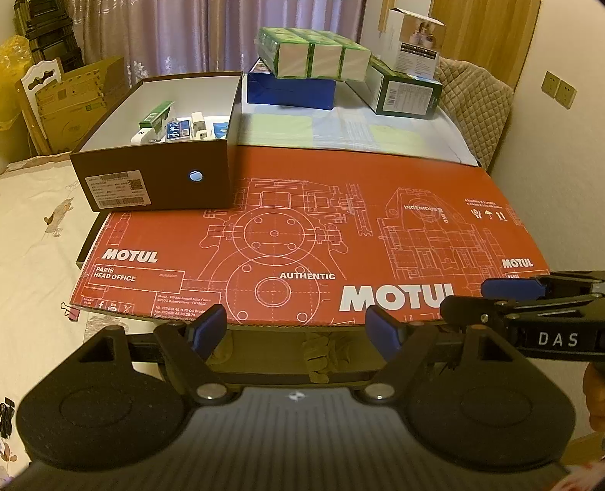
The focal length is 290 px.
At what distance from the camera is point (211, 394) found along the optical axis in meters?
0.06

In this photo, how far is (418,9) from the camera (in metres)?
0.71

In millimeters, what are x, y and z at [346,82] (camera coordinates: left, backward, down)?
(-156, -877, -568)

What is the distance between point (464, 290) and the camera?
14.36 inches

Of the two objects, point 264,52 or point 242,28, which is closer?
point 264,52

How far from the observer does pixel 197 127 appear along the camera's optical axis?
52.8 centimetres

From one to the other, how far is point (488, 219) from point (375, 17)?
1282mm

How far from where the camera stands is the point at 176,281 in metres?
0.33

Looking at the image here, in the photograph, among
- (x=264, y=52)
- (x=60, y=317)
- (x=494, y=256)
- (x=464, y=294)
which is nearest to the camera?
(x=464, y=294)

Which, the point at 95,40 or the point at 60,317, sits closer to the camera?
the point at 60,317

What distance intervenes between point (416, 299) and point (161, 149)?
388mm

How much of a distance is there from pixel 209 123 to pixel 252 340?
54.2 centimetres

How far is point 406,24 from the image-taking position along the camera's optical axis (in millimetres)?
550

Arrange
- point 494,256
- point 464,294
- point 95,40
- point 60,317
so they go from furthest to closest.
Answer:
1. point 95,40
2. point 60,317
3. point 494,256
4. point 464,294

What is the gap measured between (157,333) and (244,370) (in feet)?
2.05

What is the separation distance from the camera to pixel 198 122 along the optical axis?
20.59 inches

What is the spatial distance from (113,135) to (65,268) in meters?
0.45

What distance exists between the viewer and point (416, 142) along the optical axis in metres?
0.65

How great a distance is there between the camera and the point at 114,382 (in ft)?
0.18

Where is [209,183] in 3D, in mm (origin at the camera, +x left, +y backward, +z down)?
(131, -381, -88)

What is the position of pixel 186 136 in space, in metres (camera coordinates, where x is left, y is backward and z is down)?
(0.229, -0.501, -0.215)

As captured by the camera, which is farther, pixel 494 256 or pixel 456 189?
pixel 456 189

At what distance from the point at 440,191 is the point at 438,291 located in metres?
0.25
